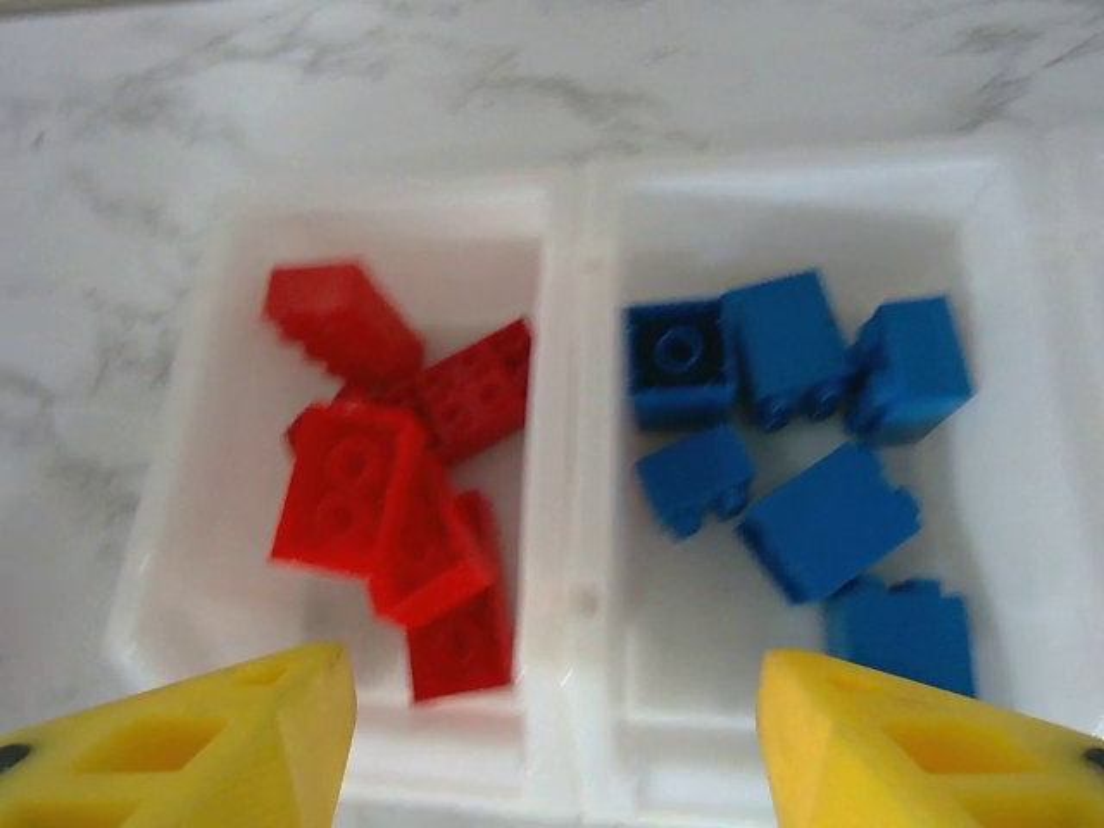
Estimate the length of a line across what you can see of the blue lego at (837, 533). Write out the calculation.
Actual size ≈ 3.1 cm
Edges: (797, 477), (863, 569)
Size in pixels = sqrt((863 - 797)^2 + (569 - 477)^2) = 113 px
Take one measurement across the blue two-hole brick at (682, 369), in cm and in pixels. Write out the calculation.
Actual size ≈ 4.0 cm
Edges: (677, 303), (687, 427)
Size in pixels = sqrt((687 - 677)^2 + (427 - 303)^2) = 124 px
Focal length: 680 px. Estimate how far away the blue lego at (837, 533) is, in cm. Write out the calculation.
Depth = focal length * actual size / size in pixels = 680 * 3.1 / 113 = 18.7 cm
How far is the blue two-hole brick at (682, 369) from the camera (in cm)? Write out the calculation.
Depth = focal length * actual size / size in pixels = 680 * 4.0 / 124 = 21.9 cm
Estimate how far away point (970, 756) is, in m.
0.070
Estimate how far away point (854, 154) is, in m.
0.184
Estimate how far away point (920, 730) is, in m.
0.070
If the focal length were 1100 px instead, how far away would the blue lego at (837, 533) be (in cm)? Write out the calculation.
Depth = focal length * actual size / size in pixels = 1100 * 3.1 / 113 = 30.2 cm
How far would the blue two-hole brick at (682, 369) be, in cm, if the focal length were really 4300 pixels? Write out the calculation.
Depth = focal length * actual size / size in pixels = 4300 * 4.0 / 124 = 138.7 cm
